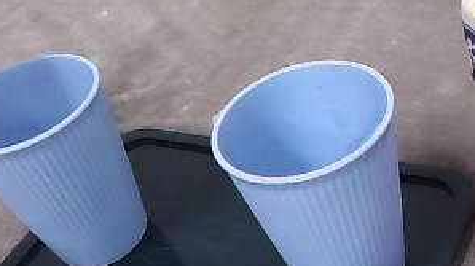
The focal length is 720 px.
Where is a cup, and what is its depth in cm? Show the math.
Pixel: (19, 107)
Edges: (10, 209), (111, 109)
Size in the image = √((111 - 10)² + (209 - 109)²) = 142 px
Physical size ≈ 7.5 cm
Distance from the camera = focal length · physical size / size in the image = 720 · 7.5 / 142 = 38.0 cm
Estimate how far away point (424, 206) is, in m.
0.405
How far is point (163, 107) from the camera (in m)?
0.541
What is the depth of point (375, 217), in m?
0.319
